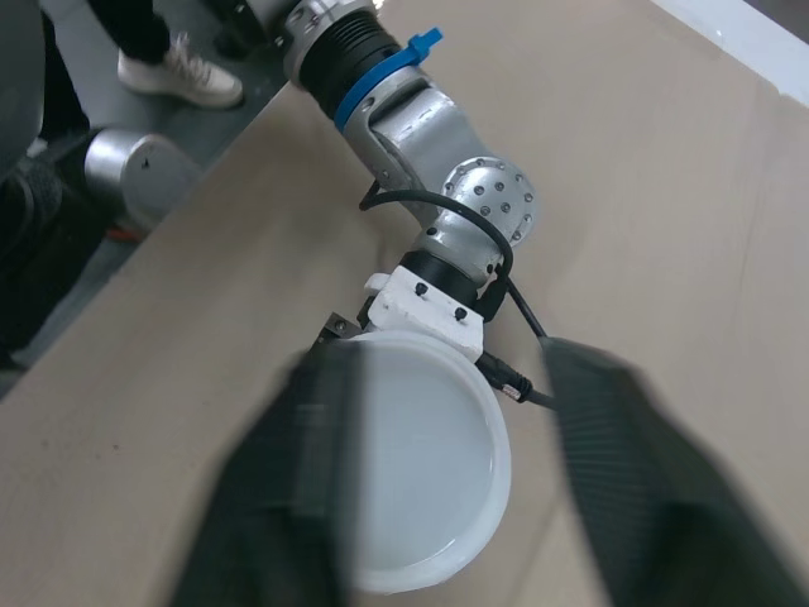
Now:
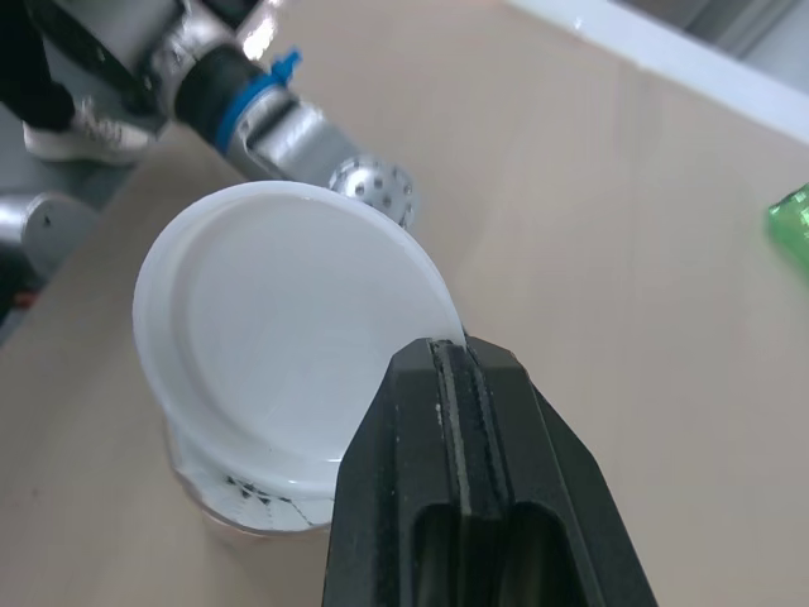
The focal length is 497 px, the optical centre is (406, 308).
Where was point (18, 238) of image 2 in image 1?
[117, 176]
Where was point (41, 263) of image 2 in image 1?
[135, 205]
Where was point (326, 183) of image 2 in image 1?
[445, 176]
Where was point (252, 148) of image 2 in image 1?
[373, 125]
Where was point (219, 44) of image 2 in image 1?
[358, 7]
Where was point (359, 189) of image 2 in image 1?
[479, 188]
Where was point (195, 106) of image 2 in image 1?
[322, 72]
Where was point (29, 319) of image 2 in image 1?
[124, 264]
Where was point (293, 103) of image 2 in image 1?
[425, 84]
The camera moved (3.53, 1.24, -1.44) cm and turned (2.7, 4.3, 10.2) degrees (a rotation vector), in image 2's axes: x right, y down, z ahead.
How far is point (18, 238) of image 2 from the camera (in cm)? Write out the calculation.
Same point in image 1: (117, 176)
Lens distortion: small
Without the rotation = (117, 176) rotated by (-2.7, -4.3, -10.2) degrees = (50, 253)
Shift in x = 50 - 18 = 32 px
Pixels from centre = 50 - 406 = -356 px
Depth = (focal length * move right - pixels from centre * move ahead) / shift = (497 * 3.53 - (-356) * (-1.44)) / 32 = (1754.41 - 512.64) / 32 = 1241.77 / 32 = 38.8 cm
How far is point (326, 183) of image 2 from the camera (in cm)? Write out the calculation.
Same point in image 1: (445, 176)
Lens distortion: small
Without the rotation = (445, 176) rotated by (-2.7, -4.3, -10.2) degrees = (386, 199)
Shift in x = 386 - 326 = 60 px
Pixels from centre = 386 - 406 = -20 px
Depth = (focal length * move right - pixels from centre * move ahead) / shift = (497 * 3.53 - (-20) * (-1.44)) / 60 = (1754.41 - 28.8) / 60 = 1725.61 / 60 = 28.8 cm
